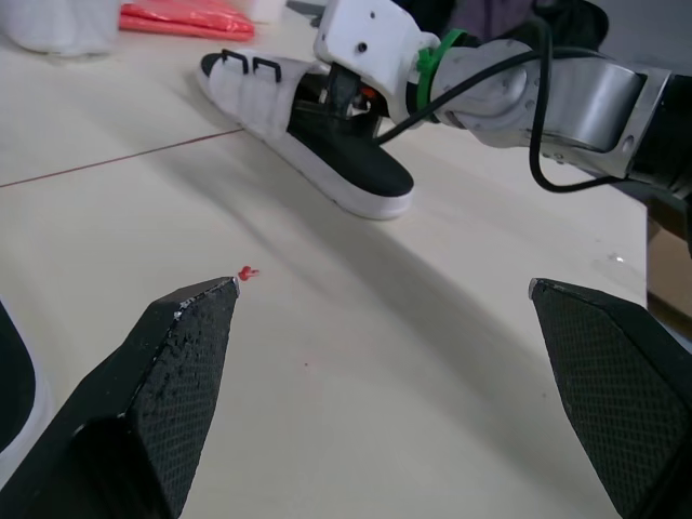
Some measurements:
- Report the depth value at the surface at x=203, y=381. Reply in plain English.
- Depth: 80 millimetres.
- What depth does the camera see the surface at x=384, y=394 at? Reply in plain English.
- The camera is 212 millimetres from the surface at x=384, y=394.
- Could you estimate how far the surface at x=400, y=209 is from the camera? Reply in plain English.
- Roughly 343 millimetres.
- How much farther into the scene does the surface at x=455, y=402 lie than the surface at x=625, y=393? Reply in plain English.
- 152 millimetres.
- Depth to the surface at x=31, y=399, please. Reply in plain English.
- 145 millimetres, roughly.
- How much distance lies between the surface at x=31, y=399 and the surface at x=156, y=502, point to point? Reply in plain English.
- Somewhere around 115 millimetres.
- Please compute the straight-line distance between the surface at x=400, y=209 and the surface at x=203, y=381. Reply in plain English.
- roughly 279 millimetres
